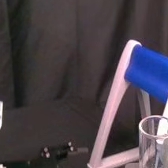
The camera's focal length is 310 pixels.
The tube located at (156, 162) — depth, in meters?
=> 0.134 m
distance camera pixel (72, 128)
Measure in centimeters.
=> 82.1 cm
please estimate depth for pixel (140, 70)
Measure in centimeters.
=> 55.7 cm
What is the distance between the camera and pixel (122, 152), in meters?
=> 0.704 m
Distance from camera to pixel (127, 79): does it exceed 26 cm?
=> yes
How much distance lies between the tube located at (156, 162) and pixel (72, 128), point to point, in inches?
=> 27.4 in
